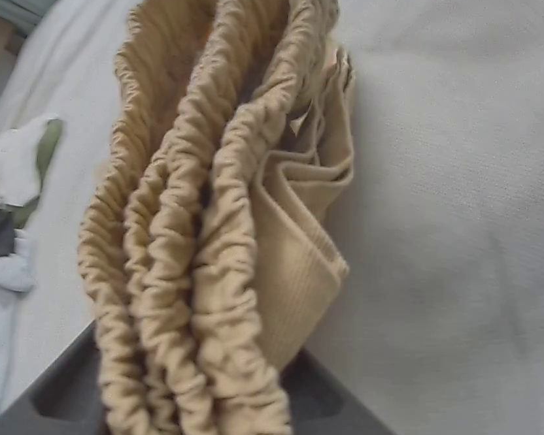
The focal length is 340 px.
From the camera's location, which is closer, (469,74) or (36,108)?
(469,74)

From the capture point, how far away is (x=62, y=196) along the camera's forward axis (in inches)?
13.44

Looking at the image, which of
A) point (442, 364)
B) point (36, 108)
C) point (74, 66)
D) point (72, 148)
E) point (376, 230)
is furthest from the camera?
point (36, 108)

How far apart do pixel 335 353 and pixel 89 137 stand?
1.101 ft

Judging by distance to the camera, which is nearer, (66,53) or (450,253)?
(450,253)

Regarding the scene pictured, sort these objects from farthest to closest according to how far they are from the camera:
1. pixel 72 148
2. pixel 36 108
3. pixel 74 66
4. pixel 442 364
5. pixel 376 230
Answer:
pixel 36 108 → pixel 74 66 → pixel 72 148 → pixel 376 230 → pixel 442 364

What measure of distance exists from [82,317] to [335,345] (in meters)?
0.215

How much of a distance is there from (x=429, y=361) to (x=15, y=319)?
40.6 cm

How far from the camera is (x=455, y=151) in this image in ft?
0.447

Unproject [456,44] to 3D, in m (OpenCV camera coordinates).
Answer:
(0.091, -0.073, 0.140)

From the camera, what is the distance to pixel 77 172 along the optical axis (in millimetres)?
334

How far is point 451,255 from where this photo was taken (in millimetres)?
131

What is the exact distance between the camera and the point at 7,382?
0.994 feet

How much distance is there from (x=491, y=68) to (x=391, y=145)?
5.6 centimetres

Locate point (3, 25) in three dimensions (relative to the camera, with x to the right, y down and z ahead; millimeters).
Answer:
(-1034, -702, 892)

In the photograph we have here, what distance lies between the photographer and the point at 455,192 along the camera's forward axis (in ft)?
0.440

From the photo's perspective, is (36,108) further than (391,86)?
Yes

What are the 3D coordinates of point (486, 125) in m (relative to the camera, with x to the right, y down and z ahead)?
(0.090, -0.031, 0.129)

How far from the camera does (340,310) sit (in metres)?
0.151

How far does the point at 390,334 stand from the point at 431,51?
0.411 ft

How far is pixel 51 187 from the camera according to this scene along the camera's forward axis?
1.212 ft

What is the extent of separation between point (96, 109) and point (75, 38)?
0.312 metres

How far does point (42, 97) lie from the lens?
518 mm
